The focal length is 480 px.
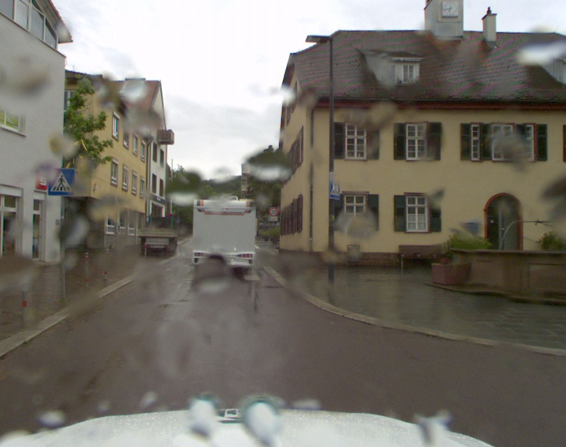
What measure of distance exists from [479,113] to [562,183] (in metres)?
4.56

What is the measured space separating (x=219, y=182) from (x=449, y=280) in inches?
308

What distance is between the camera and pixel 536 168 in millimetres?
21720

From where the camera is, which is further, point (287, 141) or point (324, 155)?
point (287, 141)

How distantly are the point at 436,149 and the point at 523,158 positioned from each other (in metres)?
3.76

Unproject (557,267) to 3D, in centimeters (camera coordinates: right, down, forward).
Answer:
(569, 91, 1075)

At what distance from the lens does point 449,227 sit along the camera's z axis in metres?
21.2

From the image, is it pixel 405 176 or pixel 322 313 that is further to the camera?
pixel 405 176

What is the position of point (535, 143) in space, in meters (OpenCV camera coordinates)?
(10.65, -3.40, 21.85)

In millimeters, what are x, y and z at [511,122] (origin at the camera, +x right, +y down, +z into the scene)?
(9615, -4280, 21751)

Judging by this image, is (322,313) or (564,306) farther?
(564,306)

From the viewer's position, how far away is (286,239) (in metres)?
27.8

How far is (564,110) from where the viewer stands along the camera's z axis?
2191 cm

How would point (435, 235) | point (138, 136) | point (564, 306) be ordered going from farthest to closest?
point (138, 136), point (435, 235), point (564, 306)

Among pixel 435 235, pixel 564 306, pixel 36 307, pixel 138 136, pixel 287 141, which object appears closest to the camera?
pixel 36 307

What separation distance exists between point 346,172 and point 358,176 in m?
0.56

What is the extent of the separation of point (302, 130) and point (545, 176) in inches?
413

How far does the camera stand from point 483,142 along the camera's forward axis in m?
21.5

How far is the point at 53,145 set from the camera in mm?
17650

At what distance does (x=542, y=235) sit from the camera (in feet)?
70.8

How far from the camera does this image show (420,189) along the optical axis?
20.8 metres

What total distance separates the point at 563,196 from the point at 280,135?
636 inches

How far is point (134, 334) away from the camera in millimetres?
6805
